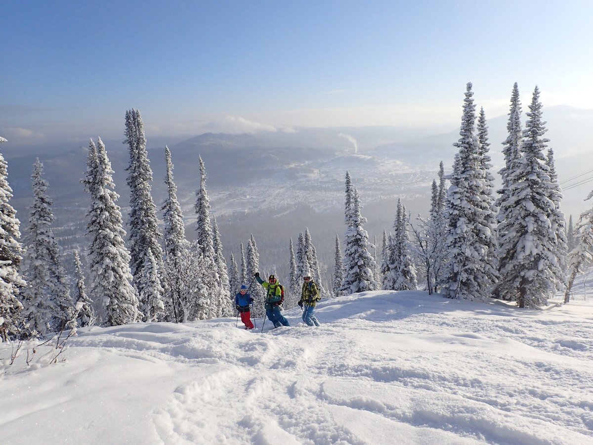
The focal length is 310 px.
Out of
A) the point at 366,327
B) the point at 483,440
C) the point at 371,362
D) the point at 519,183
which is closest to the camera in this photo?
the point at 483,440

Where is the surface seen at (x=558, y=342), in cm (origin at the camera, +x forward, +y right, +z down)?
(900, 759, 349)

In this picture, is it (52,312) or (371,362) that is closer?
(371,362)

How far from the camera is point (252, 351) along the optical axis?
7.60 meters

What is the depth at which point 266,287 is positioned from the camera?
1215 centimetres

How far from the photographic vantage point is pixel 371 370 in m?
6.32

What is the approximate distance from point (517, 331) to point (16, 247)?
2445 cm

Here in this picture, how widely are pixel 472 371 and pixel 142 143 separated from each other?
1235 inches

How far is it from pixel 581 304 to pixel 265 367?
3366cm

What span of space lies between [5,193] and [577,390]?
23902mm

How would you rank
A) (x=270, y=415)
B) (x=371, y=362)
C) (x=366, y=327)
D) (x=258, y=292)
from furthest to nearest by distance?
(x=258, y=292), (x=366, y=327), (x=371, y=362), (x=270, y=415)

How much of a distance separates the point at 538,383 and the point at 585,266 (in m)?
62.6

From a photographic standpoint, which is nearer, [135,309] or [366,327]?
[366,327]

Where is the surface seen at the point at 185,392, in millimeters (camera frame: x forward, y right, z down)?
(4980, -1790, 2726)

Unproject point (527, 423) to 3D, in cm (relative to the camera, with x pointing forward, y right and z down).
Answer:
(415, 309, 269)

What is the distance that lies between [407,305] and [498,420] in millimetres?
15000

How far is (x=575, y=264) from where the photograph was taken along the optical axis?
1166 inches

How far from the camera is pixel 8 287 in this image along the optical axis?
1418 centimetres

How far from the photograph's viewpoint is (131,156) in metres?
28.8

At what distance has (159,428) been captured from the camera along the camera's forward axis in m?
3.95

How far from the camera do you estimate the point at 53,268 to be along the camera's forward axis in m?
22.5

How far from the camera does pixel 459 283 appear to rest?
22.0m
